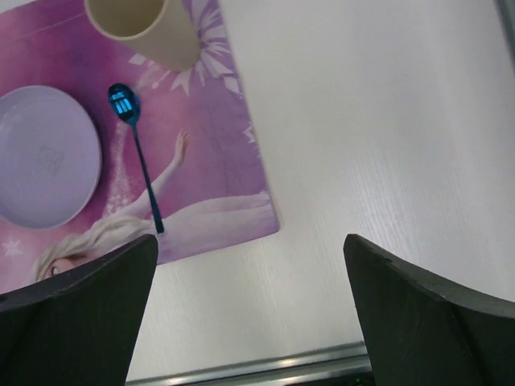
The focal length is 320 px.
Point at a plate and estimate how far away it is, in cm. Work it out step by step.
Location: (51, 153)
Opposite edges: (50, 88), (50, 227)
Size in the image = 227 - 88 = 139 px
Real size ≈ 19.3 cm
Distance = focal length · real size / size in the image = 320 · 19.3 / 139 = 44.4 cm
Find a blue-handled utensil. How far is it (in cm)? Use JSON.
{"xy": [124, 102], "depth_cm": 41.4}
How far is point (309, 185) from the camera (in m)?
0.399
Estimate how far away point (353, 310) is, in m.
0.393
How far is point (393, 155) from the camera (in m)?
0.382
